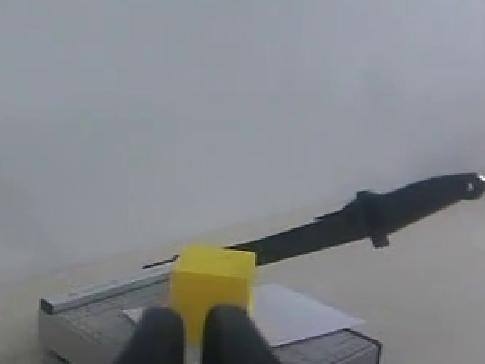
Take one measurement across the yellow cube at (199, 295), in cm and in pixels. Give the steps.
True span: about 6.3 cm
Endpoints: (170, 292), (251, 302)
Span in the image = sqrt((251 - 170)^2 + (302 - 292)^2) = 82 px
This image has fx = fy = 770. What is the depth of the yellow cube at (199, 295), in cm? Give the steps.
Depth = focal length * true span / span in the image = 770 * 6.3 / 82 = 59.2 cm
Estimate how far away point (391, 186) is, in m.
1.21
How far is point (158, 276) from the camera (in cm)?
72.3
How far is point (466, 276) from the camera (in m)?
0.88
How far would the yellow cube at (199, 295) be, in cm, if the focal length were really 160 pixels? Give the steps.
Depth = focal length * true span / span in the image = 160 * 6.3 / 82 = 12.3 cm
